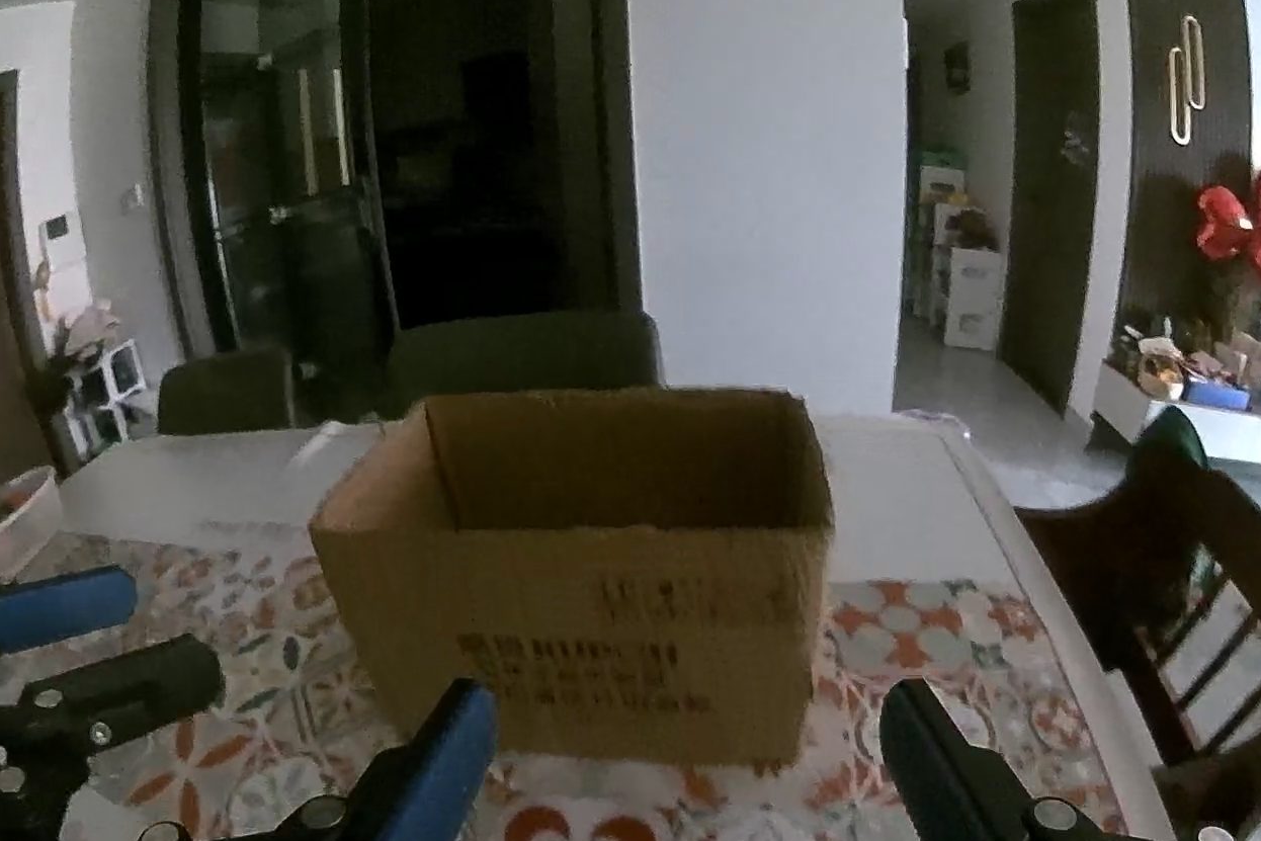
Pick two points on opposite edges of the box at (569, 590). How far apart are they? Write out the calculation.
True size ≈ 20.4 cm
Opposite edges: (566, 753), (574, 391)
Apparent size = √((574 − 566)² + (753 − 391)²) = 362 px
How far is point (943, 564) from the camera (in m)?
0.450
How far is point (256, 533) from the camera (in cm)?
52.6
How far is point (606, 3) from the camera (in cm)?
100.2
